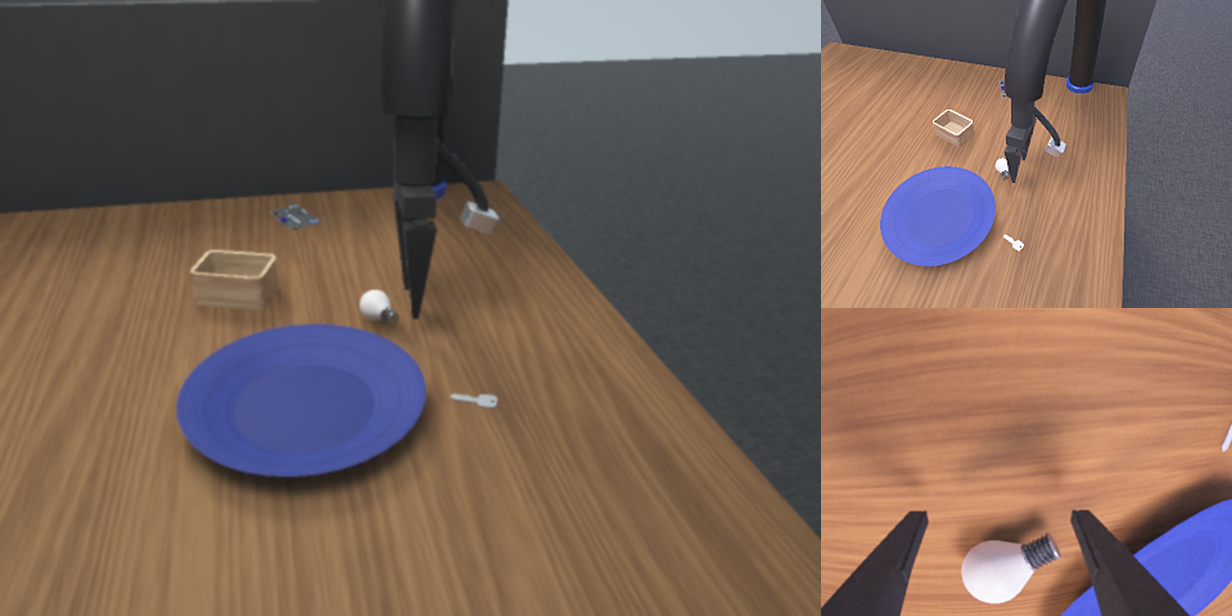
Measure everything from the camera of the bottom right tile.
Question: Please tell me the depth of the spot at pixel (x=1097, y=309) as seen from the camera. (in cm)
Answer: 10.1 centimeters

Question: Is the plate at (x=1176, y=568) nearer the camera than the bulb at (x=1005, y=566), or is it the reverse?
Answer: the bulb

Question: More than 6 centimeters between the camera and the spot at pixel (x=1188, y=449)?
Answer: yep

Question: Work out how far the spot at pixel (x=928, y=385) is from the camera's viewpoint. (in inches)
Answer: 4.1 inches

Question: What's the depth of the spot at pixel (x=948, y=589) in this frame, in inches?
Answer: 6.7 inches

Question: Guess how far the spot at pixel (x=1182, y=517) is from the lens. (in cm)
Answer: 17.4 centimeters

